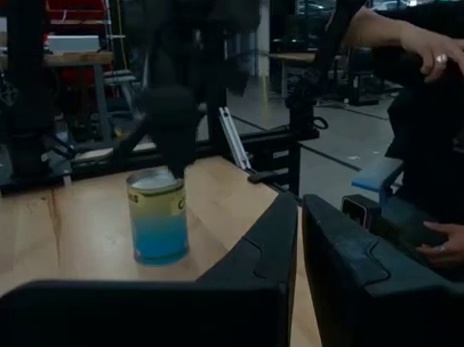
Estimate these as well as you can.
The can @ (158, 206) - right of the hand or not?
no
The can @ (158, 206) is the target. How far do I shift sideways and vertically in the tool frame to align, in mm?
left: 135 / down: 140
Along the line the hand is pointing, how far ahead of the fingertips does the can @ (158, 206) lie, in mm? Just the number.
263
